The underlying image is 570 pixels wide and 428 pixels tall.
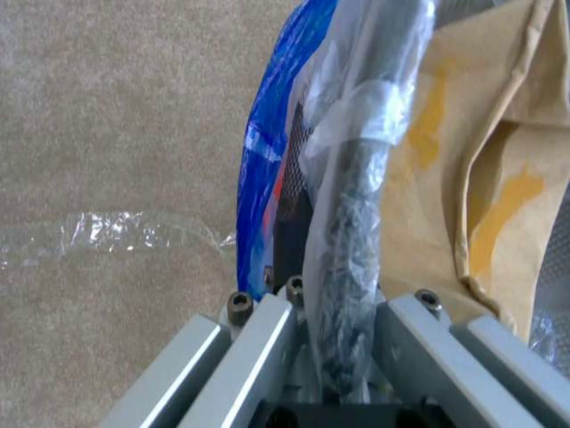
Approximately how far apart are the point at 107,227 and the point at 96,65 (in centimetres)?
18.3

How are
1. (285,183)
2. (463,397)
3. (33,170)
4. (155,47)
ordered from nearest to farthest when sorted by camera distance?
(463,397)
(285,183)
(33,170)
(155,47)

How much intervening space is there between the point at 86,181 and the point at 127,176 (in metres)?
0.052

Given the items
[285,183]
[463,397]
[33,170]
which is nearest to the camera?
[463,397]

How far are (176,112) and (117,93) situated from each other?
85 millimetres

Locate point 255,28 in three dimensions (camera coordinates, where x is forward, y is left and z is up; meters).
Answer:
(0.540, 0.054, 0.260)

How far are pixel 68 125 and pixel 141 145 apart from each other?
95 mm

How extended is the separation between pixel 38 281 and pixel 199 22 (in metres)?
0.379

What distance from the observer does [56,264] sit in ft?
1.259

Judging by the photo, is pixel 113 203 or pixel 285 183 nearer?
pixel 285 183

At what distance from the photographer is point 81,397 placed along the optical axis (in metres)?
0.381

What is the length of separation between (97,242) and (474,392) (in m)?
0.458

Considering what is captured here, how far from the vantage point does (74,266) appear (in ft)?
1.285

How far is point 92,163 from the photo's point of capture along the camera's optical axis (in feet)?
1.352

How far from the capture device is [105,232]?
0.410 m

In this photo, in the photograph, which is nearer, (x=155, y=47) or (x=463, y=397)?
(x=463, y=397)

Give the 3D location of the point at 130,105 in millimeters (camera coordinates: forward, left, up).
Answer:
(440, 234, 124)

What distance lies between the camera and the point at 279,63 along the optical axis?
0.534 feet

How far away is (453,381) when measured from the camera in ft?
0.219

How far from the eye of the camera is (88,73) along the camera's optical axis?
0.421 meters

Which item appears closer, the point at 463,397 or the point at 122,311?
the point at 463,397

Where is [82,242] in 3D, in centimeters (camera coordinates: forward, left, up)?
(39.8, 27.9, -2.9)

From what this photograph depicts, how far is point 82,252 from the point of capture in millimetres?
397
